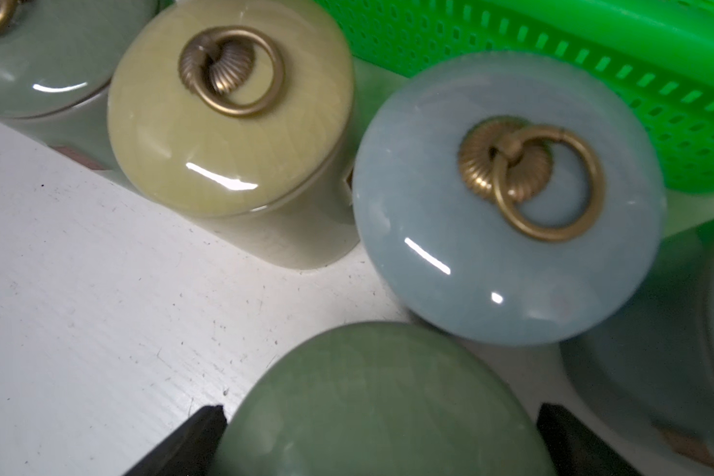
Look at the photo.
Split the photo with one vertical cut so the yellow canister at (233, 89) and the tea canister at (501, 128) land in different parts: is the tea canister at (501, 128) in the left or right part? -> right
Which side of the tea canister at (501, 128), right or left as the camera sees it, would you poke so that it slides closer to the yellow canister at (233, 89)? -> right
